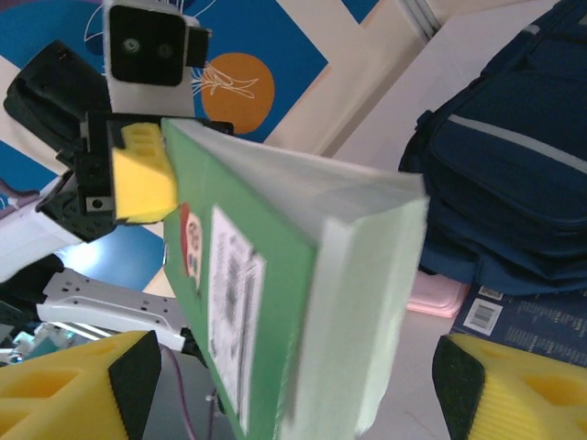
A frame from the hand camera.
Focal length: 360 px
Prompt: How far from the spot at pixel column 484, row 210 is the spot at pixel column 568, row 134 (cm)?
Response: 12 cm

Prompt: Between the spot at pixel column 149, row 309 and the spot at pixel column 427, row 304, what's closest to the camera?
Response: the spot at pixel column 427, row 304

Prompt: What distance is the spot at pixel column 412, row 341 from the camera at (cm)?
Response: 43 cm

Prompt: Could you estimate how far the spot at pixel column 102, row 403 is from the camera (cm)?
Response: 7 cm

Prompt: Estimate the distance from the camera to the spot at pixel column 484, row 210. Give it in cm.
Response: 37 cm

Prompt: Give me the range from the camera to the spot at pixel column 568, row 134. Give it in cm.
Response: 37 cm

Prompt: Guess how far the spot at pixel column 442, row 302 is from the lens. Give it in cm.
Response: 40 cm

